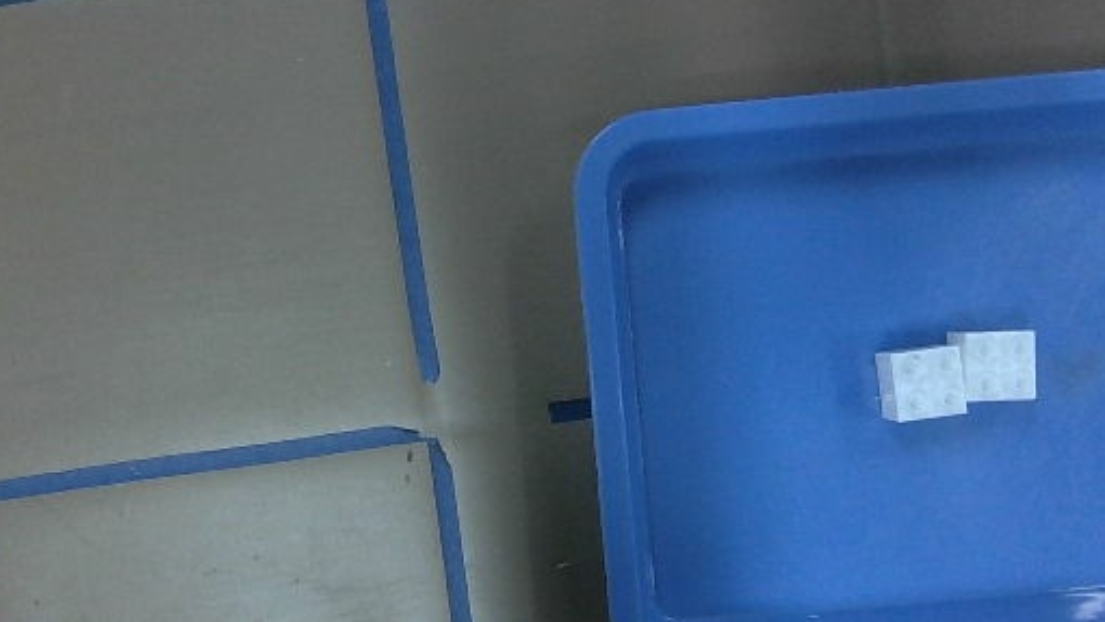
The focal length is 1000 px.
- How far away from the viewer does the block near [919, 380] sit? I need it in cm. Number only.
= 46.4
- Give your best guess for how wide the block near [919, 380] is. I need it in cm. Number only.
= 3.6
